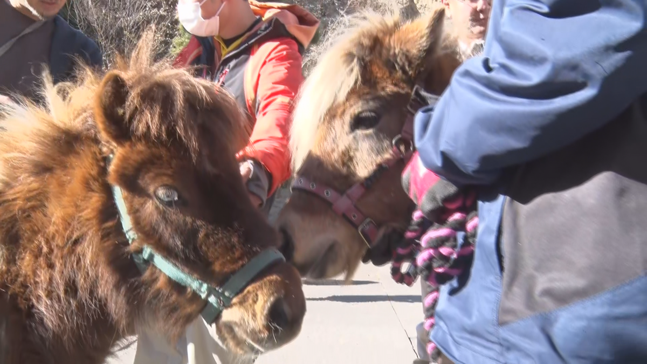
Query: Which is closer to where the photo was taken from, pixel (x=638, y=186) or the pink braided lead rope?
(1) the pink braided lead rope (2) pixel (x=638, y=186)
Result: (2) pixel (x=638, y=186)
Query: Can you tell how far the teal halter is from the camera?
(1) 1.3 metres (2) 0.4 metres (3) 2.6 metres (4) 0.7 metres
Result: (1) 1.3 metres
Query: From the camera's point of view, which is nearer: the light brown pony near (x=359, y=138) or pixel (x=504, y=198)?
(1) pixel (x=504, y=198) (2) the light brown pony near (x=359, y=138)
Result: (1) pixel (x=504, y=198)
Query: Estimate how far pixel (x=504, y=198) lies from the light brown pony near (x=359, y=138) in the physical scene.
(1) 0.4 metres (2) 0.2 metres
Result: (1) 0.4 metres
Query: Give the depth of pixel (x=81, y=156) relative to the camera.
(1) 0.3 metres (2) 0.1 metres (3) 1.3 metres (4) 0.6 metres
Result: (3) 1.3 metres
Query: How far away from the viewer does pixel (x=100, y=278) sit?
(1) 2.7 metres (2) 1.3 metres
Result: (2) 1.3 metres
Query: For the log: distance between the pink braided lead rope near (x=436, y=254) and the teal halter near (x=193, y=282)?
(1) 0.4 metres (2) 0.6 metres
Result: (1) 0.4 metres
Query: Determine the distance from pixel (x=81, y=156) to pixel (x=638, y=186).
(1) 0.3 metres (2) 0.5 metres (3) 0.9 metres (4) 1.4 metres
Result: (3) 0.9 metres
